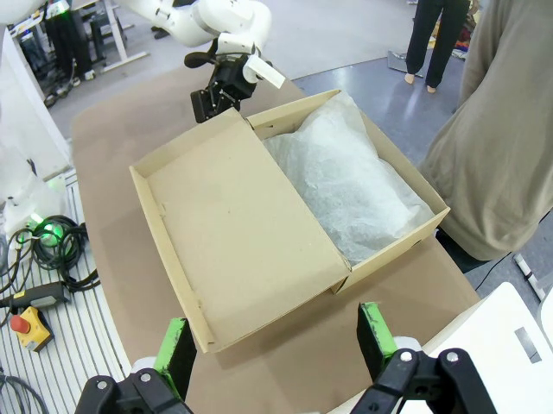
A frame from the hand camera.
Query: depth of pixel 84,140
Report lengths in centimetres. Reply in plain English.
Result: About 69.4 cm.
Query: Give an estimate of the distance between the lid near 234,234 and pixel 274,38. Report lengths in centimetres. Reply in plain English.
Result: Just about 280.2 cm.
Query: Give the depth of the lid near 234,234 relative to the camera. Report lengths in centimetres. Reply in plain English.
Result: Its depth is about 46.1 cm.
